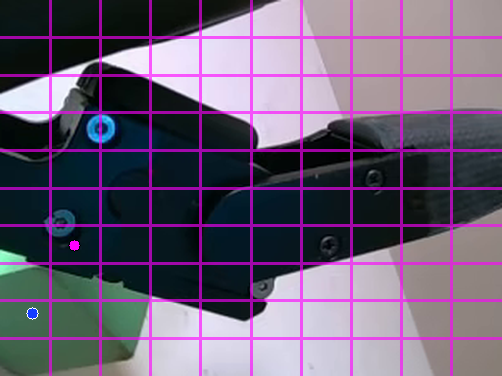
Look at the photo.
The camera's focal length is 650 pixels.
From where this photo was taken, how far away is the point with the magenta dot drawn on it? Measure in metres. The camera is 0.085 m from the point with the magenta dot drawn on it.
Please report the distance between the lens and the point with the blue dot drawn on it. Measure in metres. Approximately 0.179 m.
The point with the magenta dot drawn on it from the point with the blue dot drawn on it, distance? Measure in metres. Around 0.104 m.
